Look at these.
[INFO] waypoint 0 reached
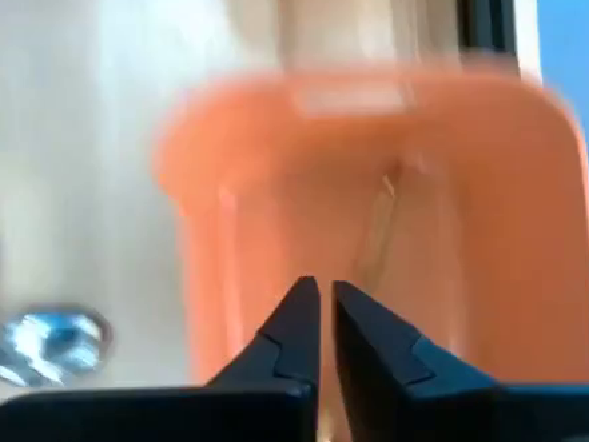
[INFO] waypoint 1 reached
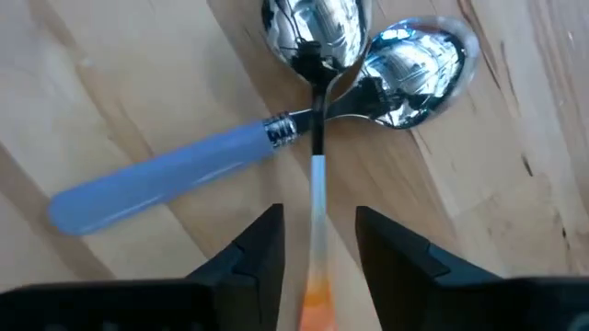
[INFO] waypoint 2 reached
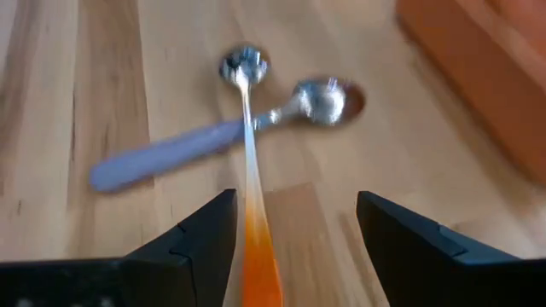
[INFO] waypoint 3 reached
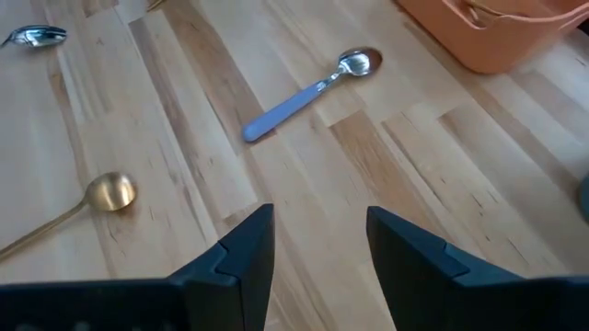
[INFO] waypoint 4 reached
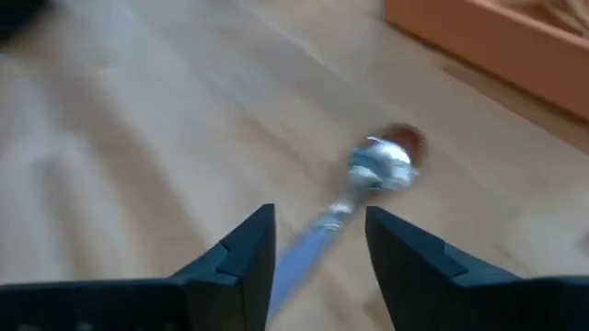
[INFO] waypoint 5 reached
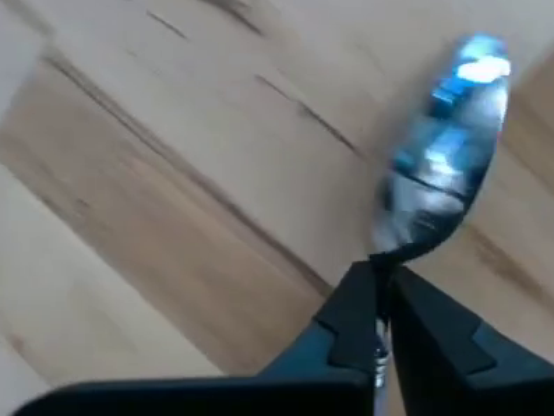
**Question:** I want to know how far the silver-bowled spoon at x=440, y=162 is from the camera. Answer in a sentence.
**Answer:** The silver-bowled spoon at x=440, y=162 appears at a camera distance of 95 millimeters.

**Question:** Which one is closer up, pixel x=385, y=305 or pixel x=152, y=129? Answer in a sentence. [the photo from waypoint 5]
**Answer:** When pixel x=385, y=305 and pixel x=152, y=129 are compared by distance to the camera, the closer is pixel x=385, y=305.

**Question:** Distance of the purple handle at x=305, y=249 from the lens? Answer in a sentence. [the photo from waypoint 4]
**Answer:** The camera depth at the purple handle at x=305, y=249 is 158 millimeters.

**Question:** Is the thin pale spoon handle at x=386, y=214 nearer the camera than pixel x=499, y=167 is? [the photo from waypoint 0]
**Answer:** No.

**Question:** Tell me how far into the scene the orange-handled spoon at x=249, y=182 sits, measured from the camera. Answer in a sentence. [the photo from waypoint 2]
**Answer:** The range from the camera to the orange-handled spoon at x=249, y=182 is 148 millimeters.

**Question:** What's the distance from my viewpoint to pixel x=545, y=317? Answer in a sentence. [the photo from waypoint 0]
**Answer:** From the look of it, pixel x=545, y=317 is 160 millimeters from the camera.

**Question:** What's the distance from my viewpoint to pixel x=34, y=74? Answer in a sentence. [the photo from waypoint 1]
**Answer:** Looking through the camera, pixel x=34, y=74 is about 99 millimeters away.

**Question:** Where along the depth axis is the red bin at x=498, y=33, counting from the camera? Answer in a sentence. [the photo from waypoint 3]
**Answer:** The red bin at x=498, y=33 appears at a camera distance of 233 millimeters.

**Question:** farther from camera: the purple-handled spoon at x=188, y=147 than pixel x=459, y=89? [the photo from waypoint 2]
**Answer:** No.

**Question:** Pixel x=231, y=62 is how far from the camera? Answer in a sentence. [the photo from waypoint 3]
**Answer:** From the lens, pixel x=231, y=62 is about 320 millimeters away.

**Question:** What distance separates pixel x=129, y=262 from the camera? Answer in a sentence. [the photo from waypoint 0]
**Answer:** Pixel x=129, y=262 is at a depth of 207 millimeters.

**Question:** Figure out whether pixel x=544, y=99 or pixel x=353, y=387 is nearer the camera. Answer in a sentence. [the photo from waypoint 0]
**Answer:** Of pixel x=353, y=387 and pixel x=544, y=99, the camera is closer to pixel x=353, y=387.

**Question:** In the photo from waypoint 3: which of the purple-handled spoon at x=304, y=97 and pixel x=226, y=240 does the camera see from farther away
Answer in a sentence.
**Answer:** For the purple-handled spoon at x=304, y=97 versus pixel x=226, y=240, the deeper object is the purple-handled spoon at x=304, y=97.

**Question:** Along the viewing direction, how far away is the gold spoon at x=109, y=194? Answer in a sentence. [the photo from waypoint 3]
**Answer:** The picture puts the gold spoon at x=109, y=194 at a depth of 268 millimeters.

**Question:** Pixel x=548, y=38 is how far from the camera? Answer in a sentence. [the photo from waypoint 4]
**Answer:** Along the camera's viewing axis, pixel x=548, y=38 is 128 millimeters out.

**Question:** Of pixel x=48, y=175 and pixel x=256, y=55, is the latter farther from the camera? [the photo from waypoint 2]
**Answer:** Yes.

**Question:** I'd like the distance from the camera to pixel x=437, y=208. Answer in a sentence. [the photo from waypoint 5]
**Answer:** From where the picture was taken, pixel x=437, y=208 is about 96 millimeters away.

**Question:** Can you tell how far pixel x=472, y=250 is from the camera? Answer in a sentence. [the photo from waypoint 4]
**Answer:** Looking through the camera, pixel x=472, y=250 is about 144 millimeters away.

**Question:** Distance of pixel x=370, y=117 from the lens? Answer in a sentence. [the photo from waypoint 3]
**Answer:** Relative to the camera, pixel x=370, y=117 sits at a depth of 281 millimeters.

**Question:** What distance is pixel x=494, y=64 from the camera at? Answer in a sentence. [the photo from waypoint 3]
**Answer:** From the look of it, pixel x=494, y=64 is 265 millimeters from the camera.

